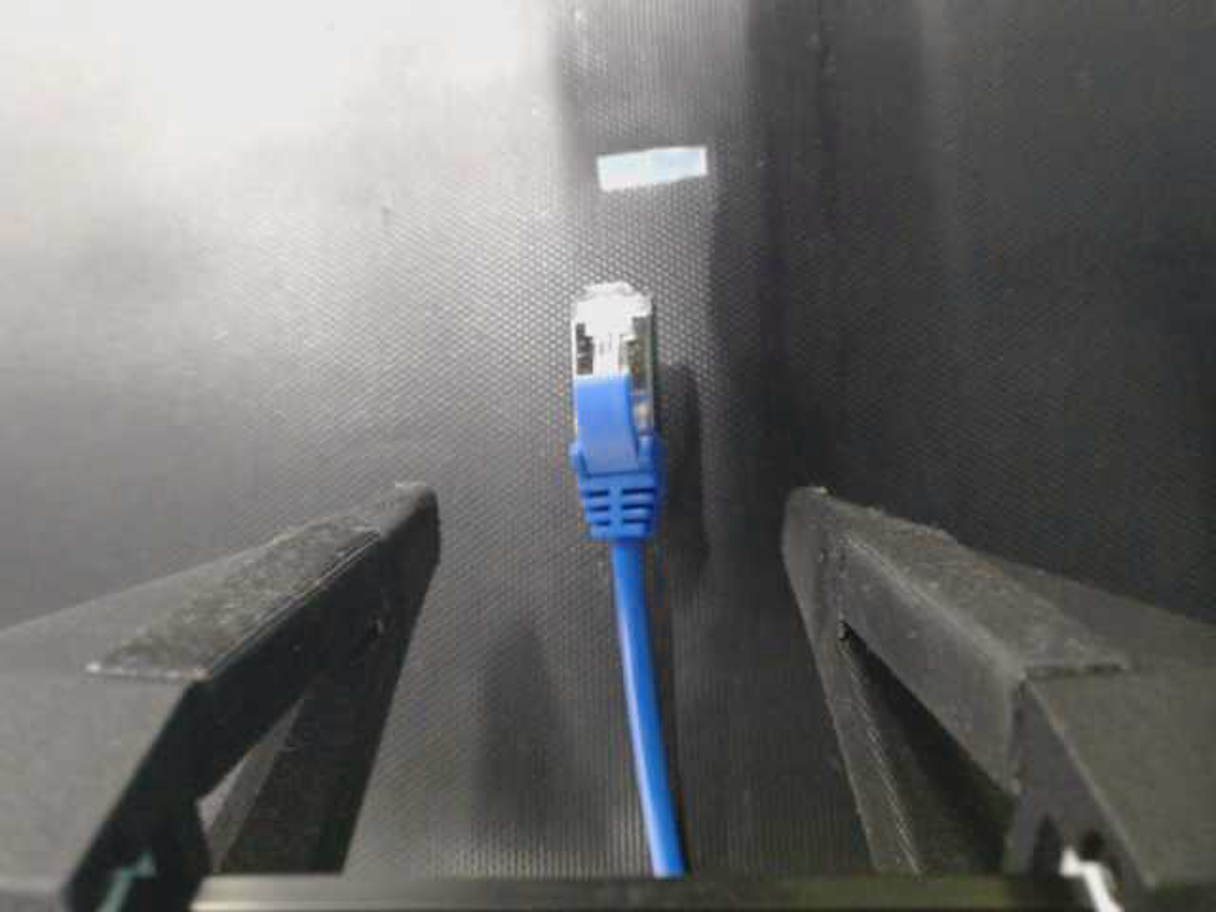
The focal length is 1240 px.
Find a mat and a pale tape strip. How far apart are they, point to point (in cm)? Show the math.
Mat: at (285, 380), depth ~ 19.9 cm
Pale tape strip: at (654, 170), depth ~ 19.6 cm
Offset in the image plane ~ 6.8 cm
Depth offset = 19.9 - 19.6 = 0.3 cm
Distance = sqrt(offset in the image plane**2 + depth offset**2) = sqrt(6.8**2 + 0.3**2) = 6.8 cm
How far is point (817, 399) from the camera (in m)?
0.185
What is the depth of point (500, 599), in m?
0.187
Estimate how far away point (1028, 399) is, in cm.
18.1
